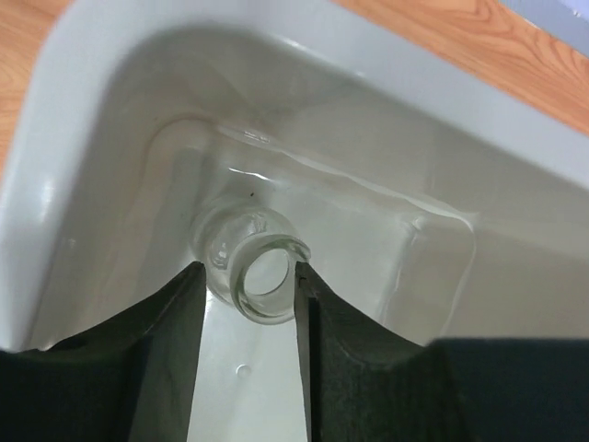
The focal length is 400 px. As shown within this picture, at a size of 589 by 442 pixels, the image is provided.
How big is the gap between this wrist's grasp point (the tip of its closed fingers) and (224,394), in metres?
0.125

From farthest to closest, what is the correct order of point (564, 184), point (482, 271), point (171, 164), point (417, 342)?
point (417, 342) > point (482, 271) > point (171, 164) > point (564, 184)

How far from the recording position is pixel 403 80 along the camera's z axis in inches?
4.63

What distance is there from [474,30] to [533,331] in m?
0.179

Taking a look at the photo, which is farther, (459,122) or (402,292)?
(402,292)

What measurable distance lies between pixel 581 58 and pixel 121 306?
13.25 inches

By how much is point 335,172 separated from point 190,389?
14.2 centimetres

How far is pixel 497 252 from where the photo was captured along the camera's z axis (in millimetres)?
217

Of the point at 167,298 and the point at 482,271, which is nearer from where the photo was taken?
the point at 167,298

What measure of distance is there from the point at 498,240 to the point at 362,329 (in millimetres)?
159

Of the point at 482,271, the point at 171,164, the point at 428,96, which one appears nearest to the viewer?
the point at 428,96

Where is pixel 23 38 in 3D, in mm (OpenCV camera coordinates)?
(-126, -85, 173)

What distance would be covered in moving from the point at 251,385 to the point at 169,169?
0.138m

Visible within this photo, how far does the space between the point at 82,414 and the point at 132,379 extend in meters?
0.011

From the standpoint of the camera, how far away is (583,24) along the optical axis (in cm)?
27.7

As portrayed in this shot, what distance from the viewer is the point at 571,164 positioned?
0.457 feet

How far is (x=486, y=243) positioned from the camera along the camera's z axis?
22.2 centimetres

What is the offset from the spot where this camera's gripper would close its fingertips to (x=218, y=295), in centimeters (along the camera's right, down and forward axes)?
(-2.5, 2.2, 6.7)

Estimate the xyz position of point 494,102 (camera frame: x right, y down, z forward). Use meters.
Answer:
(0.062, -0.037, 0.127)

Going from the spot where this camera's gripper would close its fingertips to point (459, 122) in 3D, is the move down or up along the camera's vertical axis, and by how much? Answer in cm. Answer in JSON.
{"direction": "up", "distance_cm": 4.9}

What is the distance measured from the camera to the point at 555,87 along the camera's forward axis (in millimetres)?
279

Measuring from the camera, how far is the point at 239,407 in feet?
0.789

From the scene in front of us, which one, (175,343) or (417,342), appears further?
(417,342)

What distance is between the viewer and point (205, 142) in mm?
207

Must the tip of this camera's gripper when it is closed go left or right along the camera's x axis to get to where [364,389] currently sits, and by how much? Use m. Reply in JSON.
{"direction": "right", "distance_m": 0.026}

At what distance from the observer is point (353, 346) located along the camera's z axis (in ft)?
0.231

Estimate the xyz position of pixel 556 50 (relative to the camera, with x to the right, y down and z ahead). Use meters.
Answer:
(0.174, -0.114, 0.273)
